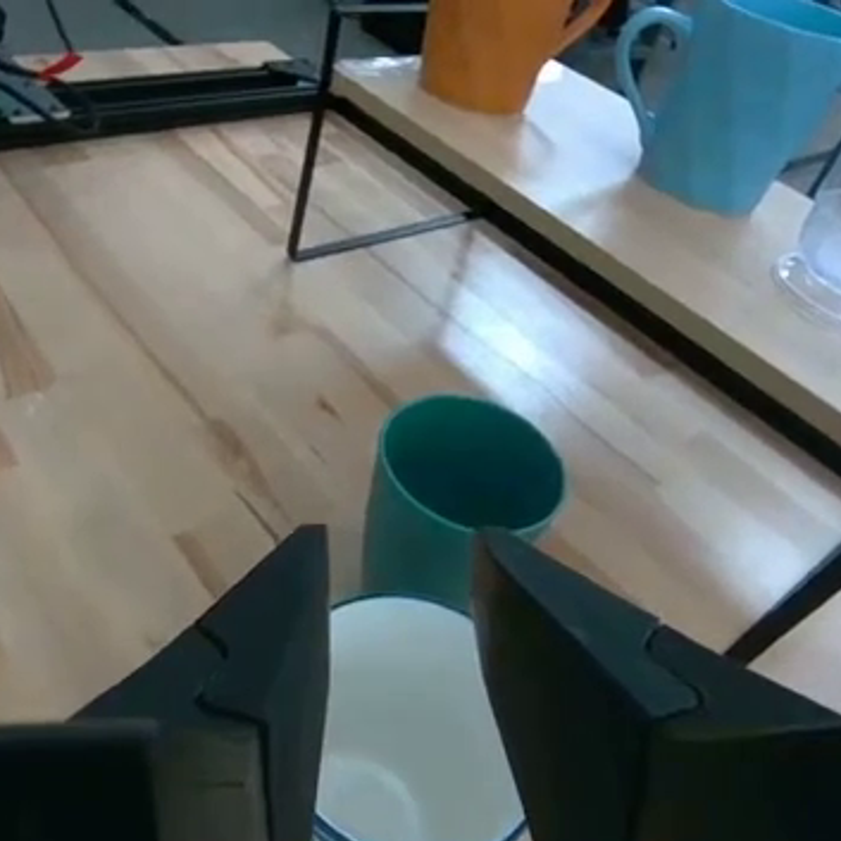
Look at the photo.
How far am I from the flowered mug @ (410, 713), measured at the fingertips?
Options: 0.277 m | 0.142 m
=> 0.142 m
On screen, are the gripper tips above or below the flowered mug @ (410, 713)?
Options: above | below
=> above
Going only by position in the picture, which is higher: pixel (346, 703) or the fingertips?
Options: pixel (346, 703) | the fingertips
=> the fingertips
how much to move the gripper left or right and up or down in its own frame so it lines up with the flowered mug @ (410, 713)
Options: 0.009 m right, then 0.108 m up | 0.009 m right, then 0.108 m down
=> 0.009 m right, then 0.108 m down
